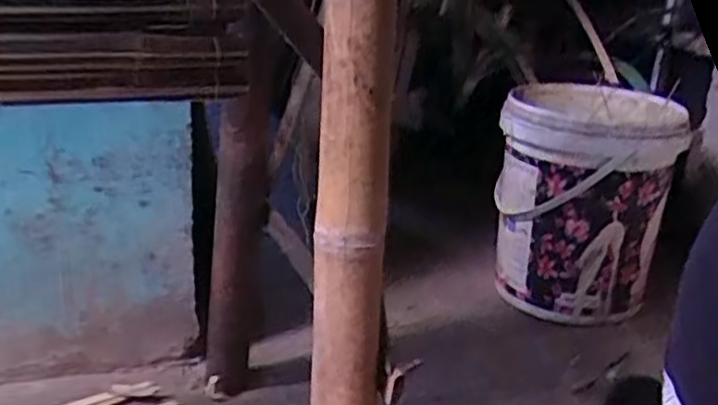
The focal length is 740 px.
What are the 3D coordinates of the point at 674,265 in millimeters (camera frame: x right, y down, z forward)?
(576, 115, 1352)

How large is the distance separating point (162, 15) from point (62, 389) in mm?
668

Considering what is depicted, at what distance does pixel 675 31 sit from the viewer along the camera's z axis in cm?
156.7

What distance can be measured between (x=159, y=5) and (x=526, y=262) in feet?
2.989

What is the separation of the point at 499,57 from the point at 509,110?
26.97 inches

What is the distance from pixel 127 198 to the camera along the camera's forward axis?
39.85 inches

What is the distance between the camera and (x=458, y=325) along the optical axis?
1315mm

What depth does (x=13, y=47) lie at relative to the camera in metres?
0.562

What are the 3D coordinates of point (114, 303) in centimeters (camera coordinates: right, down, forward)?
(-35.0, 14.4, 105.5)

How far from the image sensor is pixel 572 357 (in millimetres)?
1223

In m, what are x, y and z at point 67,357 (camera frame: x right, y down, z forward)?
(-0.413, 0.219, 1.045)

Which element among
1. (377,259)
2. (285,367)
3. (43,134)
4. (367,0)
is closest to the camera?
(367,0)

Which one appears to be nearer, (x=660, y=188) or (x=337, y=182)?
(x=337, y=182)

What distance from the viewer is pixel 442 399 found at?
3.586ft

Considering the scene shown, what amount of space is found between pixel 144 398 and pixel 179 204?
0.275 m

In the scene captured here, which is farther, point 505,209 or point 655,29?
point 655,29

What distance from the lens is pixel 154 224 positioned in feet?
3.438

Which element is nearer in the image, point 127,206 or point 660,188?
point 127,206

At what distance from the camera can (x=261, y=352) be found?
1.159m

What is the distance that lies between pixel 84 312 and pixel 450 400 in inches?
21.30

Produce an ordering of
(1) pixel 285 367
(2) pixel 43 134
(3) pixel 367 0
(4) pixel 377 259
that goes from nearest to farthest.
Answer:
1. (3) pixel 367 0
2. (4) pixel 377 259
3. (2) pixel 43 134
4. (1) pixel 285 367

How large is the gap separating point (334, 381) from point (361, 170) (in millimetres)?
183

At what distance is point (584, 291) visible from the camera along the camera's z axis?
1284mm
